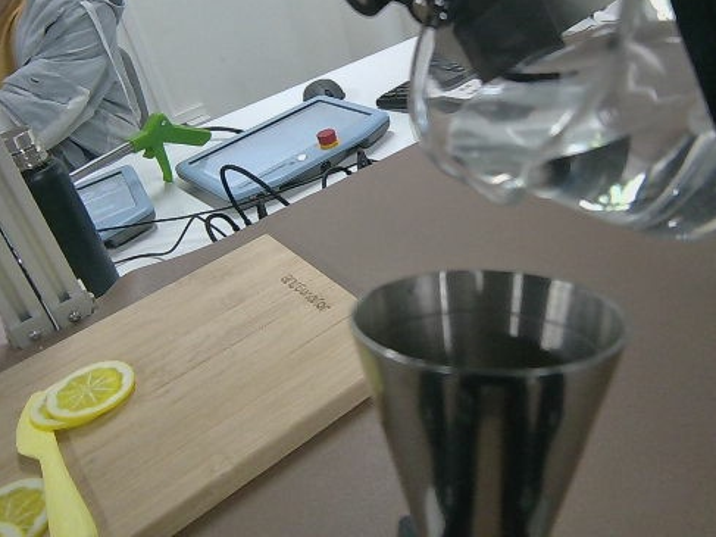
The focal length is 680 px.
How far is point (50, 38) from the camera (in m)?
1.219
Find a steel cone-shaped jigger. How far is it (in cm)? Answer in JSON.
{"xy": [487, 390], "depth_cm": 9.6}
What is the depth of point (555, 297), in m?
0.133
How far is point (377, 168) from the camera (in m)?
0.754
